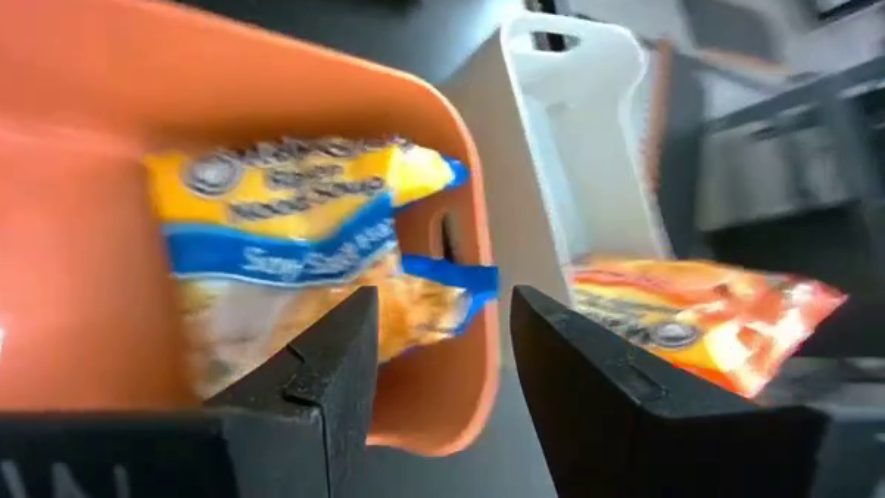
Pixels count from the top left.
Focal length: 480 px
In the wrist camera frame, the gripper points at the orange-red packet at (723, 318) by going down.
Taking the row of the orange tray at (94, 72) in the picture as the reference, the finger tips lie below it.
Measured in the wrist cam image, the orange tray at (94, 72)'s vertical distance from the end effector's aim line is 4.9 centimetres up.
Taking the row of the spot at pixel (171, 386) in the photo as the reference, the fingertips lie above it.
